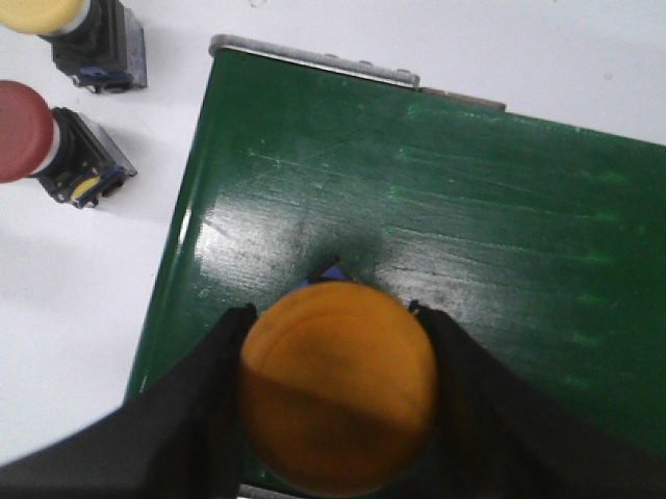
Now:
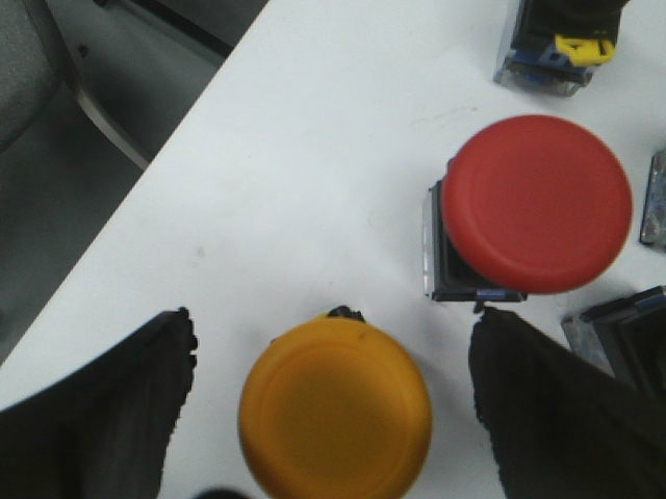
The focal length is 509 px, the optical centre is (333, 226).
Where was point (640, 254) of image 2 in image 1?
[94, 99]
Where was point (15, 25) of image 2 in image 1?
out of view
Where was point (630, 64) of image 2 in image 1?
out of view
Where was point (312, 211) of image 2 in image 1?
out of view
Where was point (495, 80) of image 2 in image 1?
out of view
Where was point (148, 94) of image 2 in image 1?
out of view
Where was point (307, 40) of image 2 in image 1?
out of view
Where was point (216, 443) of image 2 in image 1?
out of view
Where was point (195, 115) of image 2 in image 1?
out of view
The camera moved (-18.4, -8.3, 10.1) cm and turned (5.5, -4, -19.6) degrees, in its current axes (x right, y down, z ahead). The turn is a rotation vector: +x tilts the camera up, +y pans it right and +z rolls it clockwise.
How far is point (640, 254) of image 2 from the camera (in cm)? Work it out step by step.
Match in image 1: (94, 99)
Lens distortion: small
With the camera's turn undone = (94, 99) rotated by (-5.5, 4, 19.6) degrees = (186, 89)
Disparity in x = 186 - 640 = -454 px
Pixels from centre = 186 - 333 = -147 px
Depth = (focal length × move right - pixels from centre × move ahead) / disparity = (509 × (-18.4) - (-147) × 10.1) / (-454) = (-9365.6 - (-1484.7)) / (-454) = -7880.9 / (-454) = 17.4 cm
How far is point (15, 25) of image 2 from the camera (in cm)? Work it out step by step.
Match in image 1: out of view, so can't triangulate
Estimated depth ≈ 53.4 cm
